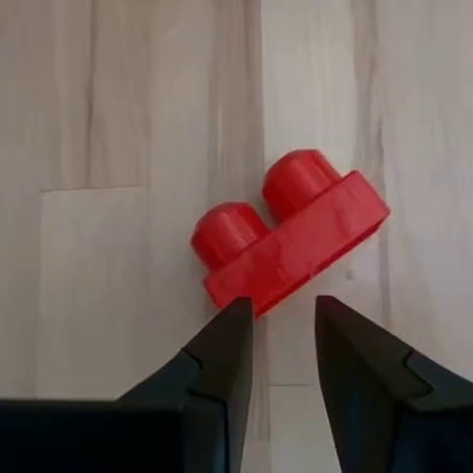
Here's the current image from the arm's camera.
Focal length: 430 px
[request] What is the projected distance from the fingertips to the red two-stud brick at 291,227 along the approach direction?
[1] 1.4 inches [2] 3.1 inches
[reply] 1
